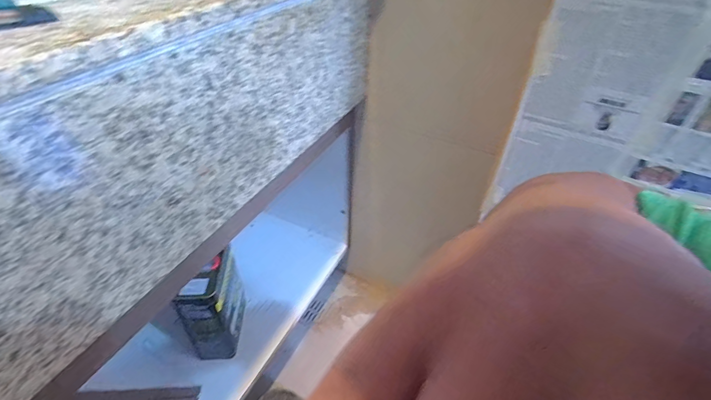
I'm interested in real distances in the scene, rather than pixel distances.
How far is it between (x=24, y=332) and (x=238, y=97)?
304mm

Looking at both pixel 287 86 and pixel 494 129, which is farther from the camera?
pixel 494 129

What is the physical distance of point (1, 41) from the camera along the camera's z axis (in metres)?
0.265

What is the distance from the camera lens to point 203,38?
14.45 inches

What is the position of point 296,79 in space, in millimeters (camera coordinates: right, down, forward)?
(-89, -183, 547)

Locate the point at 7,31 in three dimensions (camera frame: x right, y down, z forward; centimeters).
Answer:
(-26.7, -12.9, 27.8)

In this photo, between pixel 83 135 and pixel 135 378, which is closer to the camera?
pixel 83 135

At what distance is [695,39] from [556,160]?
0.696 ft

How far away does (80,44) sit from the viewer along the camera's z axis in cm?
27.0

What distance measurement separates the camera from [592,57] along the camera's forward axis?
474mm

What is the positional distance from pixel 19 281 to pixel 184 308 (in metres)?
0.462

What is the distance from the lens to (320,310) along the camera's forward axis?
3.858 feet

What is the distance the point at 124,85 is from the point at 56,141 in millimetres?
70

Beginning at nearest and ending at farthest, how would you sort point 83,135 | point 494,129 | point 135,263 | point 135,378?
point 83,135 < point 135,263 < point 135,378 < point 494,129

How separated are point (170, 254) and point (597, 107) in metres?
0.588

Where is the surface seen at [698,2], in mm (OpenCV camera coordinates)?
(380, -219, 402)

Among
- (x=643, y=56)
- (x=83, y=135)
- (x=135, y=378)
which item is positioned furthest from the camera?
(x=135, y=378)

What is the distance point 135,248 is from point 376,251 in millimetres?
859

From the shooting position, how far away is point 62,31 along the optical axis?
0.933ft

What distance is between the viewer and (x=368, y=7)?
0.677 meters

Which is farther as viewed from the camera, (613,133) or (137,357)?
(137,357)

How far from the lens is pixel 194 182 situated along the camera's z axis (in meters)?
0.419

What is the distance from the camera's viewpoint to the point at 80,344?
34.9 centimetres
